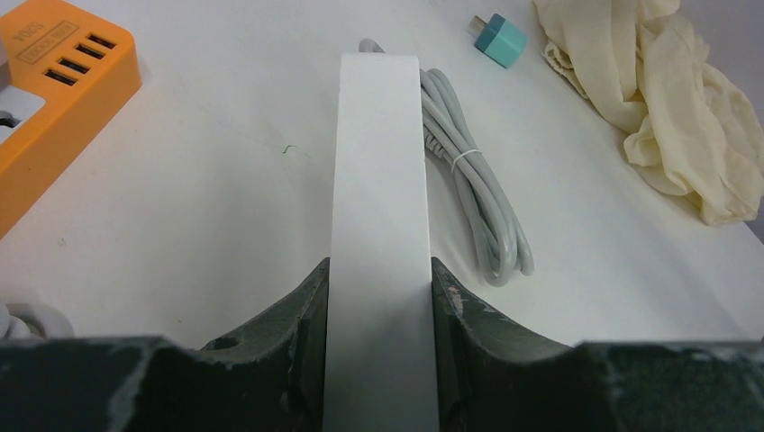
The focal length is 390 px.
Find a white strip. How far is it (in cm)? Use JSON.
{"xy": [380, 393], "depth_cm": 10.2}
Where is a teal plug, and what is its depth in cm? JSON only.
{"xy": [502, 40], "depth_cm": 39.4}
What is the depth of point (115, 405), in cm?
3.1
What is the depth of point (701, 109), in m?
0.390
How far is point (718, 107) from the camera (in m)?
0.471
